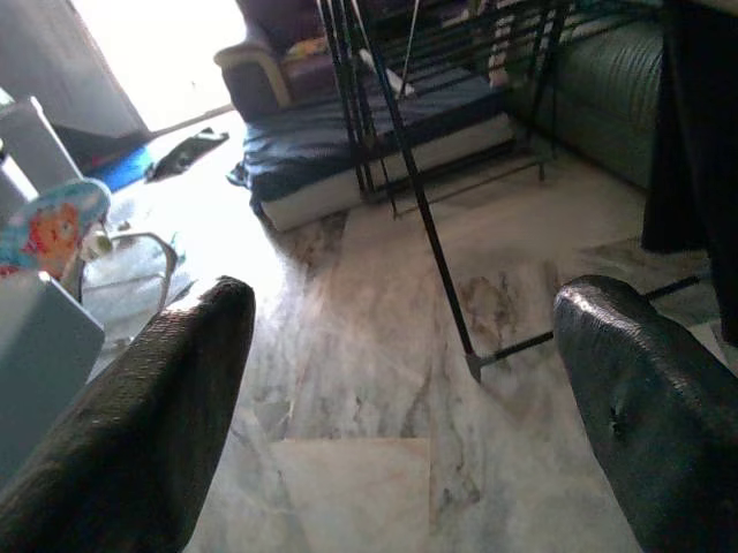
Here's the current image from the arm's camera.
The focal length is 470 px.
Seen from the camera, the point at 167,383 lies at a depth of 2.5 inches.
distance from the point at 490,427 to the point at 317,386 is roughly 14.8 inches
In the real scene, the point at 601,313 and the point at 167,383 are separated by 2.8 inches, point to point.
As for the point at 693,368 and the point at 317,386, the farther away is the point at 317,386.
For the point at 507,433 versus the point at 379,303, closer to the camera is the point at 507,433.
A string stretched from the point at 507,433 to the point at 379,303 would measure 17.8 inches.
The image puts the point at 490,427 at a depth of 33.7 inches.
